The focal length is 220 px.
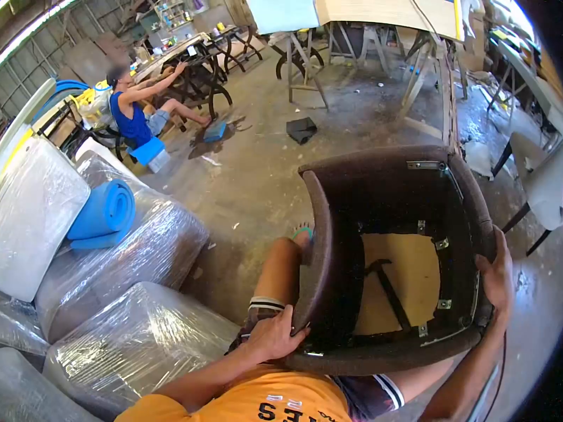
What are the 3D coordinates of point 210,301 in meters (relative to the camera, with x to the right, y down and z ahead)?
(-0.368, 0.494, 1.047)

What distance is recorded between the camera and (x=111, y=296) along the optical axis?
0.67 metres

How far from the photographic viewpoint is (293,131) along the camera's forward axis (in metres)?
1.60

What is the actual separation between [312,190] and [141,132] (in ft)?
5.43

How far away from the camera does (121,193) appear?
79.0 centimetres

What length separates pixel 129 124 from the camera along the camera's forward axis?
53.54 inches

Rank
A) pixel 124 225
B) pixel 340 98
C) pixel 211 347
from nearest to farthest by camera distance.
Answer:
pixel 211 347, pixel 124 225, pixel 340 98

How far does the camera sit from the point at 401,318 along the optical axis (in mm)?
558

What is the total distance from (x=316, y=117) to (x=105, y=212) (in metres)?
1.60

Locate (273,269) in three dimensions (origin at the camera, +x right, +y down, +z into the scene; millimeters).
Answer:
(-20, 164, 596)

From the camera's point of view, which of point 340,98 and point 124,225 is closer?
point 124,225

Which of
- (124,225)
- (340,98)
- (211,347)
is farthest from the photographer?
(340,98)

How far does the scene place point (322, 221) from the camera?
0.50m

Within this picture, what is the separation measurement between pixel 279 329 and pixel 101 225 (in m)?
0.86

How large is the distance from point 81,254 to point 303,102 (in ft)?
6.49

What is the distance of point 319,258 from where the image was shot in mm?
454

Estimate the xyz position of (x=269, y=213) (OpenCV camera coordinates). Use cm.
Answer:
(-6.8, 1.7, 126.7)

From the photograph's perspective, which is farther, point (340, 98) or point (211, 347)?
point (340, 98)

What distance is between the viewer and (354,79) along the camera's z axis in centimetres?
204.3

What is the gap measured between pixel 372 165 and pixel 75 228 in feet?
4.00

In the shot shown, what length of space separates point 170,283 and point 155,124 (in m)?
1.33

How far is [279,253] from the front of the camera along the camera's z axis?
638 mm
